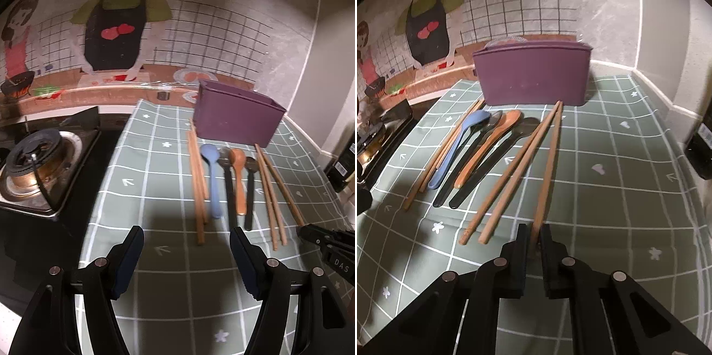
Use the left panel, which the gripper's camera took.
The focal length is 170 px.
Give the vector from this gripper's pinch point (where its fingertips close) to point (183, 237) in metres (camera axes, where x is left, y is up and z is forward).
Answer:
(0.000, -0.024, 0.045)

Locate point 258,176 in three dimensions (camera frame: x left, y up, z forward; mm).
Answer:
(-142, 4, 272)

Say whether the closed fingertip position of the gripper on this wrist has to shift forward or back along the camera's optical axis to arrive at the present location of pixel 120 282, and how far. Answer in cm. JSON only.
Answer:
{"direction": "back", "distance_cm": 6.5}

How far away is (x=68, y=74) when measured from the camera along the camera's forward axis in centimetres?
33.7

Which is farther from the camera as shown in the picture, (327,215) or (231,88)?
(231,88)

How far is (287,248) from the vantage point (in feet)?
0.561

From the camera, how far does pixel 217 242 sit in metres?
0.173

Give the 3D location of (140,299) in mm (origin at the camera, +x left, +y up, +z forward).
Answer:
(35, -108, 119)

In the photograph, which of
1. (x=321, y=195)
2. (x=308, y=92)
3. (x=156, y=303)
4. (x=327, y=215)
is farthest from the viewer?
(x=308, y=92)

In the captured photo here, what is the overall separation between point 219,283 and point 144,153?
21.4cm

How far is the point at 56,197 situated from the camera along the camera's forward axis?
171 mm

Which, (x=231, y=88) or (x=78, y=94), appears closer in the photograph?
(x=231, y=88)

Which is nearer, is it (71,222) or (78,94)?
(71,222)

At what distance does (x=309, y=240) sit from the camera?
159mm

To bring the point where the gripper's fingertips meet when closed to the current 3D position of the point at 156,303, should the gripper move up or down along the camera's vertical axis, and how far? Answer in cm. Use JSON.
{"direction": "down", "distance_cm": 7.2}

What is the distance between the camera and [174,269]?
0.478ft

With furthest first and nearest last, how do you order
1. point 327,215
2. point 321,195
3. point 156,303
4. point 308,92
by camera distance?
point 308,92, point 321,195, point 327,215, point 156,303

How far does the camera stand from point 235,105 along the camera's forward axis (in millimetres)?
276

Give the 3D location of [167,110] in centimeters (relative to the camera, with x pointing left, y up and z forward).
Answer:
(2.5, 16.8, 40.3)

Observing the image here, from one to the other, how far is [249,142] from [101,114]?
34.8 centimetres

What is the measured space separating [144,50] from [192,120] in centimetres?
22.7

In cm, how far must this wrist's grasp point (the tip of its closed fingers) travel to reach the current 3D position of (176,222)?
6.0

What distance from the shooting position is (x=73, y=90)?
14.51 inches

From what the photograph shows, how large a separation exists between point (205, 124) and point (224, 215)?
0.602 ft

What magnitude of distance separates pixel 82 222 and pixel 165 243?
98 millimetres

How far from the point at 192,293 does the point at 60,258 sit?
13.9cm

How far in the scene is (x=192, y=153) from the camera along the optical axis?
279mm
